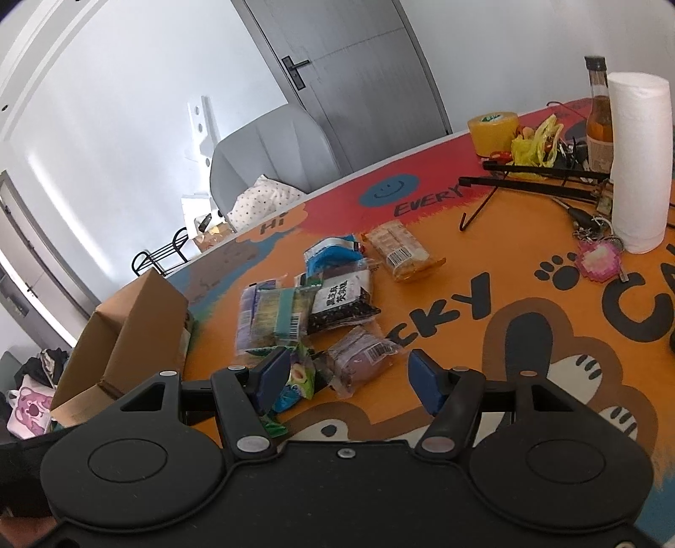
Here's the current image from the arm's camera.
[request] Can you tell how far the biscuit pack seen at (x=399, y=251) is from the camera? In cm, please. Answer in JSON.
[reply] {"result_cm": 28.8}
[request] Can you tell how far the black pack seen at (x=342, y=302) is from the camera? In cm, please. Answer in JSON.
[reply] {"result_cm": 26.1}
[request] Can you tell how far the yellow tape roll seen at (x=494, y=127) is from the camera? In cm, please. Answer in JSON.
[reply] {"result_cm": 36.4}
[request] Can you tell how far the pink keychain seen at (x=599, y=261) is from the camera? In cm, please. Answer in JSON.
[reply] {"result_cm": 19.3}
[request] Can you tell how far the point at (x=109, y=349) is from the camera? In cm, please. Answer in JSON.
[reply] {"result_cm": 37.2}
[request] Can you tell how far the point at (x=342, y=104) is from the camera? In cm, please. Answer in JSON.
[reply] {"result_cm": 170.1}
